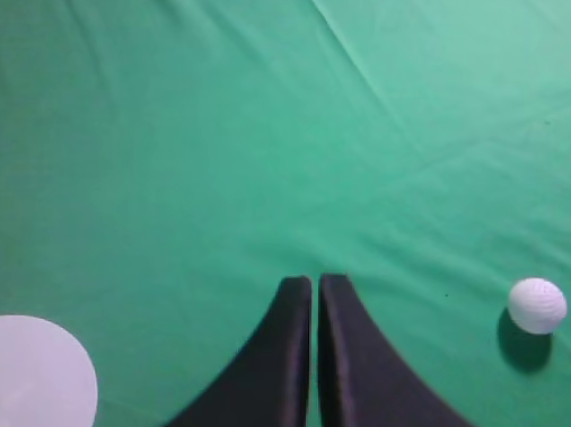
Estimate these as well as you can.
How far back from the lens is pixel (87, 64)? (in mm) 499 mm
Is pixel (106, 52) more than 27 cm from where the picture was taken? yes
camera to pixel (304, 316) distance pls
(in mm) 99 mm
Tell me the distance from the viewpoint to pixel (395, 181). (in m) 0.463 m
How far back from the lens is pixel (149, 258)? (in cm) 42.1 cm
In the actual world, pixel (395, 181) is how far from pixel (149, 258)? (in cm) 20.7 cm
